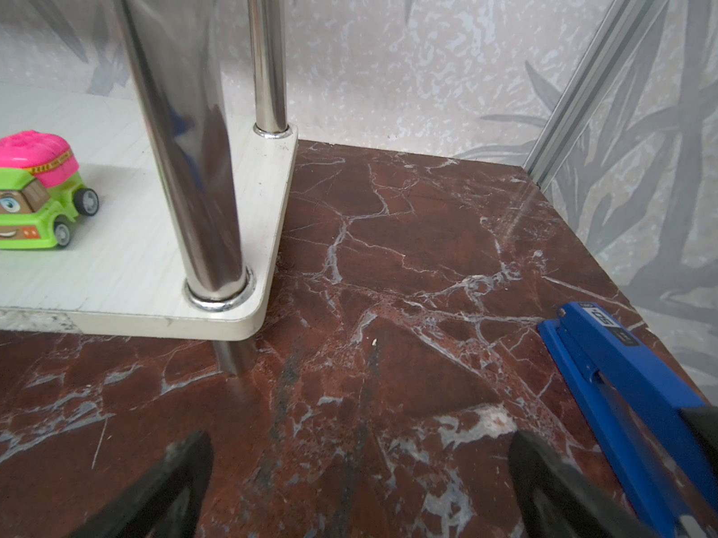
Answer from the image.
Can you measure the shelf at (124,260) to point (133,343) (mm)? around 68 mm
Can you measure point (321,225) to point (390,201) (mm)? around 88 mm
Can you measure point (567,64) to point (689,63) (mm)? around 119 mm
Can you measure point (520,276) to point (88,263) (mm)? around 307 mm
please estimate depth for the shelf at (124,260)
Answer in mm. around 141 mm
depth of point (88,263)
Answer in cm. around 13.7 cm
